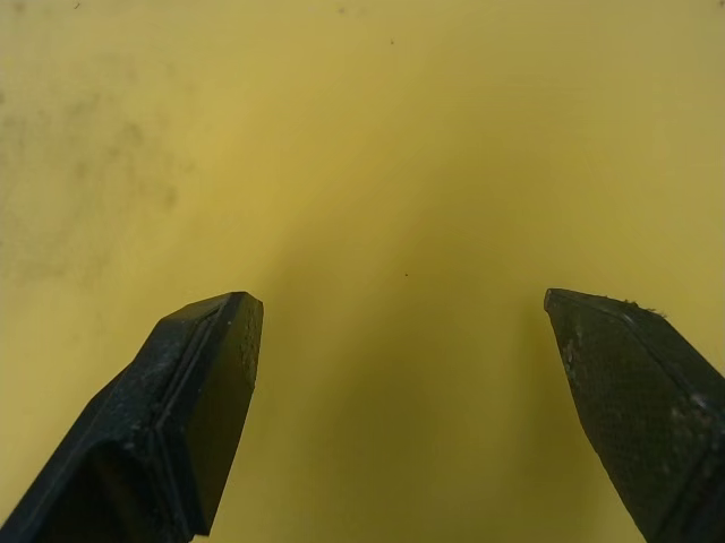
Query: So how far away from us is point (114, 257) in this picture, in centimeters?
Result: 14.1 centimeters, roughly.
Query: Find the distance between point (169, 248) and the camera. Measure in centimeters.
Result: The camera is 13.9 centimeters from point (169, 248).
Query: point (201, 427) further from lens than point (122, 192)
Answer yes or no.
Result: No.
Query: Distance of point (104, 223) from the lens, in centimeters?
Result: I'd say 14.5 centimeters.
Query: Q: distance between point (114, 257) and point (169, 248), in centimeters?
Result: I get 1.9 centimeters.
Query: camera to point (583, 344) distance pls
Measure in centimeters.
Result: Close to 8.6 centimeters.
Query: How far are point (122, 192) and point (104, 223) from each other, in centimeters?
Result: Around 1.2 centimeters.
Query: Estimate how far from the lens point (27, 127) is. Measure in centimeters.
Result: About 16.2 centimeters from the camera.
